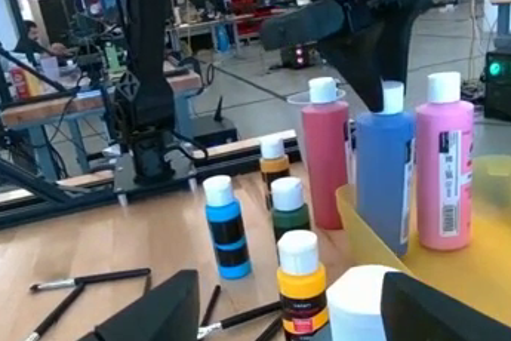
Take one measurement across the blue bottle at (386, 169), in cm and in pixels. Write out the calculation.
Real size ≈ 4.9 cm
Endpoints: (356, 169), (412, 169)
Apparent size = 412 - 356 = 56 px
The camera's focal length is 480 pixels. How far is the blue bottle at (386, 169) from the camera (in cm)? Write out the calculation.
Distance from the camera = focal length × real size / apparent size = 480 × 4.9 / 56 = 42.0 cm
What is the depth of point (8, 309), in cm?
49.1
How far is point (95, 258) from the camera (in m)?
0.57
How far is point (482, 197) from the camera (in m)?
0.50
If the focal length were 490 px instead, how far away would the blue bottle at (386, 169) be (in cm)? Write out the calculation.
Distance from the camera = focal length × real size / apparent size = 490 × 4.9 / 56 = 42.9 cm
